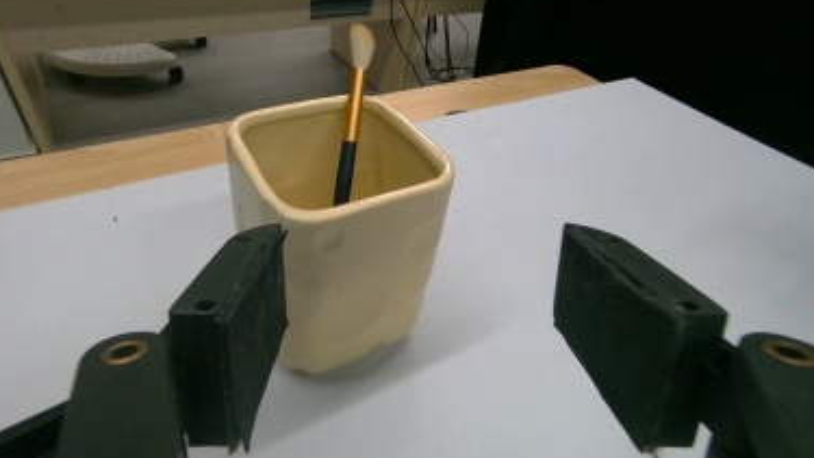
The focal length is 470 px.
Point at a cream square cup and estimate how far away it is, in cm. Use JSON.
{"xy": [359, 244], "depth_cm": 18.3}
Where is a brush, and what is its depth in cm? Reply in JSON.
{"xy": [346, 170], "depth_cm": 22.0}
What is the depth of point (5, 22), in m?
1.063
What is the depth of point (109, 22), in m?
1.167
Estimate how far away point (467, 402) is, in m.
0.237
